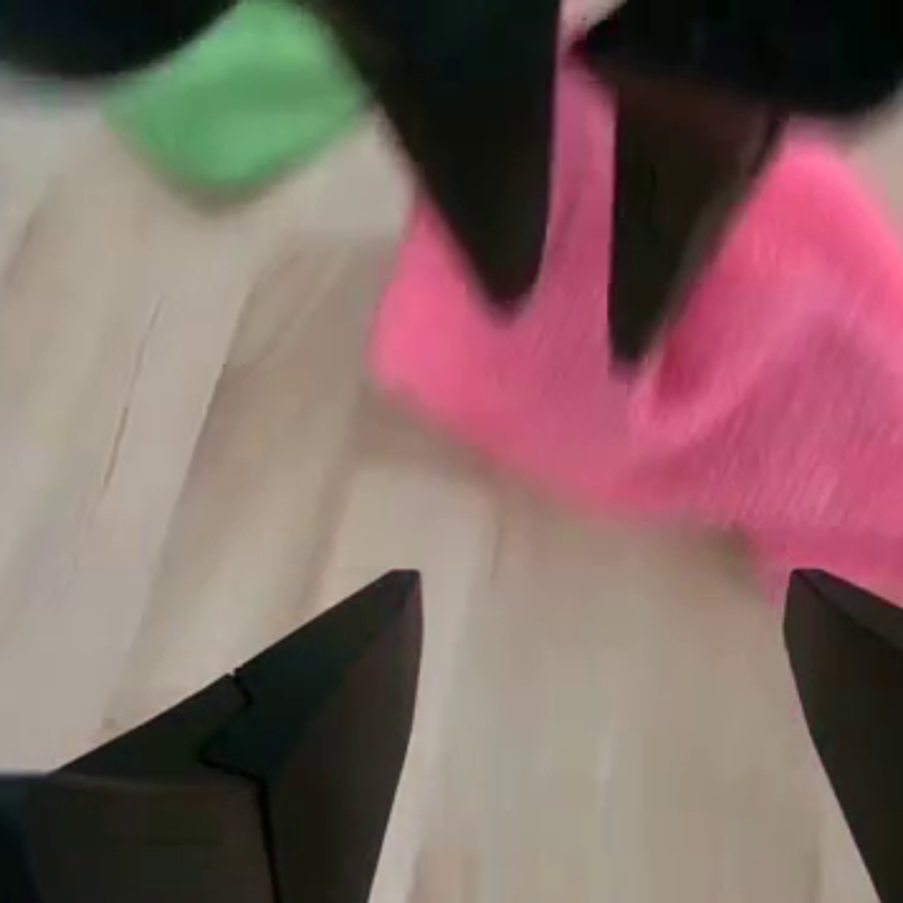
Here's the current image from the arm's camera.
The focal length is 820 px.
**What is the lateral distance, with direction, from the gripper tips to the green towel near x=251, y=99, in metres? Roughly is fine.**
left 0.11 metres

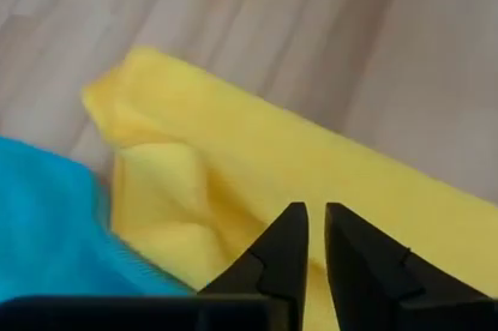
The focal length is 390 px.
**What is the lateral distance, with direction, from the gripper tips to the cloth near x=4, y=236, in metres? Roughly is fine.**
left 0.14 metres

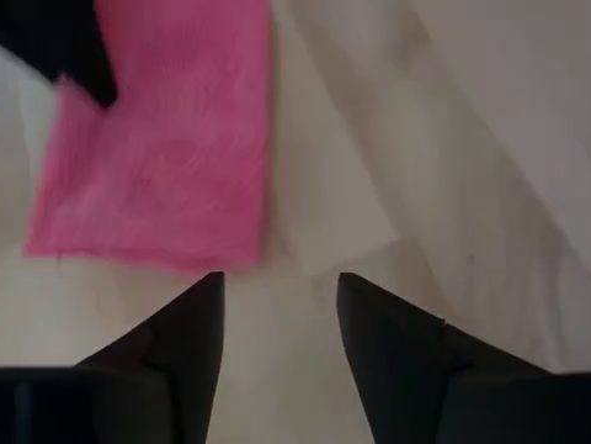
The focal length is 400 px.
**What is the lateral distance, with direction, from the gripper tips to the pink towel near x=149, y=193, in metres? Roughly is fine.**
left 0.06 metres

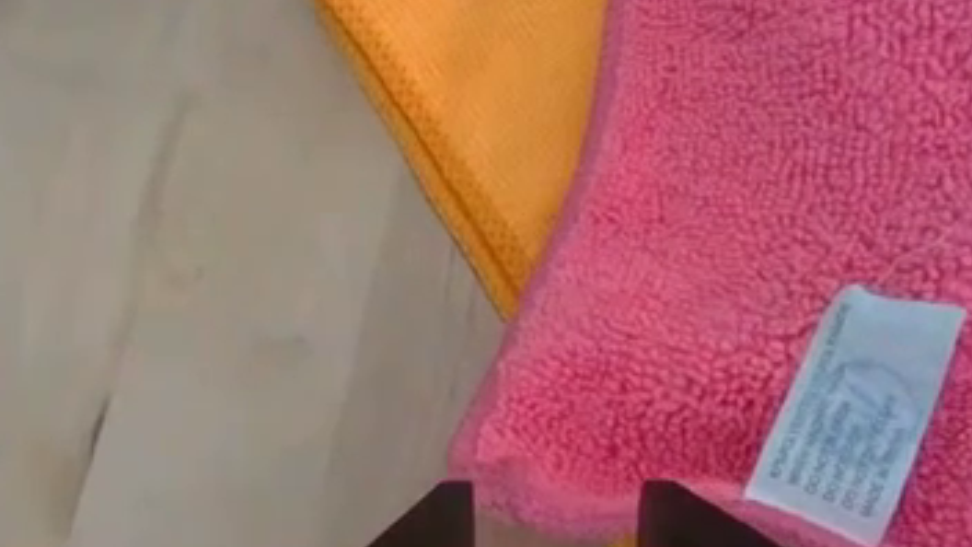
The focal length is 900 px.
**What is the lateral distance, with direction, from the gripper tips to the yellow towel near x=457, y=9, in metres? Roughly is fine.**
left 0.02 metres

